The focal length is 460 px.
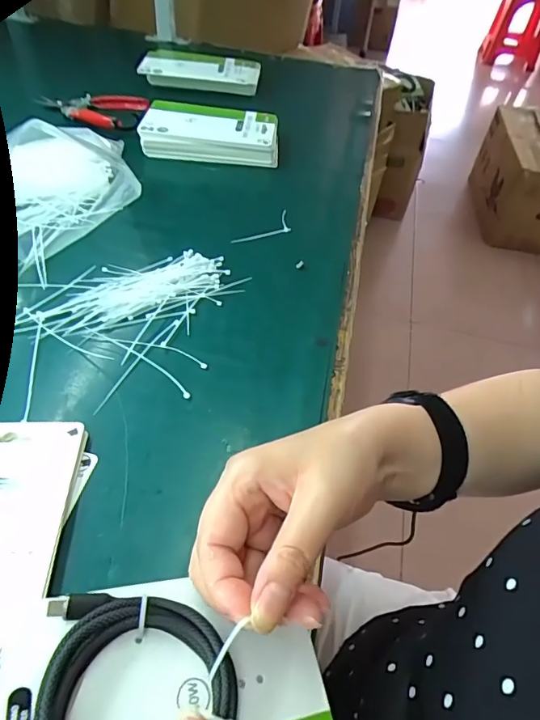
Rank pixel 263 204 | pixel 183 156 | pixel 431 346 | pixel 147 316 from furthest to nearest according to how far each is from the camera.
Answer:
pixel 431 346 → pixel 183 156 → pixel 263 204 → pixel 147 316

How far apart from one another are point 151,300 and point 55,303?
0.304ft

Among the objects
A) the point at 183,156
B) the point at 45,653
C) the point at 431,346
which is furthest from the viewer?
the point at 431,346

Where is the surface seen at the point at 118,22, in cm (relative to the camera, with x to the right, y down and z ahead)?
(-41.8, -93.1, 128.1)

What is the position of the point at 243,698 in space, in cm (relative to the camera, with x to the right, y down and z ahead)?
(-1.2, 15.3, 21.1)

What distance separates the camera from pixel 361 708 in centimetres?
30.3

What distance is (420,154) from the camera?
5.750 feet

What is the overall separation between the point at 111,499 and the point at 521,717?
0.260 m

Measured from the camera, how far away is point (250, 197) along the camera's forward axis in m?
0.594

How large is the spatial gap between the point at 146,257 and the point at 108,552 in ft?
0.984

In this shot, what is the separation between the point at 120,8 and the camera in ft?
4.056

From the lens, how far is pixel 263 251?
519mm

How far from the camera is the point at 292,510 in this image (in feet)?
0.703

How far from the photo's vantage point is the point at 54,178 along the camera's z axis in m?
0.559

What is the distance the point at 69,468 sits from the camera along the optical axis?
0.334m

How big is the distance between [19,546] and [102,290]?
24.5cm

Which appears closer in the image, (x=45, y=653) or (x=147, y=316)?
(x=45, y=653)

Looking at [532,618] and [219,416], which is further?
[219,416]

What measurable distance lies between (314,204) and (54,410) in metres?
0.399

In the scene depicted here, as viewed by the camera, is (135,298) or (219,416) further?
(135,298)

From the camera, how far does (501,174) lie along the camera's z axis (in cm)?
179.5

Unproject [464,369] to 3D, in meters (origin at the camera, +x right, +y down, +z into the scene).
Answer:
(0.662, 0.032, 1.581)

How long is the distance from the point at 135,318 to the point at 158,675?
0.999 feet
